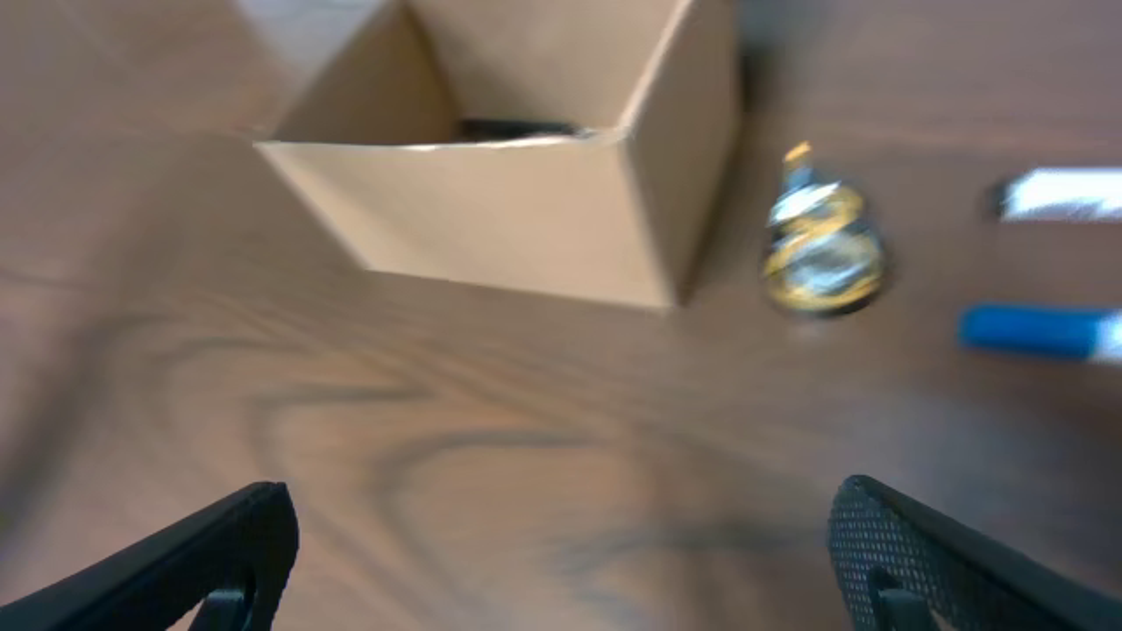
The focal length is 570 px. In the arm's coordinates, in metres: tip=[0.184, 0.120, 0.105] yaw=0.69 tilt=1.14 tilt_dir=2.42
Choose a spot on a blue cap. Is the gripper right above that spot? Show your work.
Blue cap: pixel (1003, 326)
Spot straight below the gripper: below the picture
Gap right in the picture ≈ 0.126 m
Gap up in the picture ≈ 0.087 m
Picture right, in the arm's axes = (cos(yaw), sin(yaw)) = (cos(0.69), sin(0.69)) = (0.771, 0.637)
Picture up, in the arm's axes = (-sin(yaw), cos(yaw)) = (-0.637, 0.771)
Move = gap right · picture right + gap up · picture up = 0.126 · (0.771, 0.637) + 0.087 · (-0.637, 0.771) = (0.042, 0.147) m
Target = tip + move = (0.184, 0.120) + (0.042, 0.147) = (0.226, 0.267) m
Distance to move = √(0.042² + 0.147²) = 0.153 m
Lined up (within 0.02 m)? 0.153 ≥ 0.02, so no
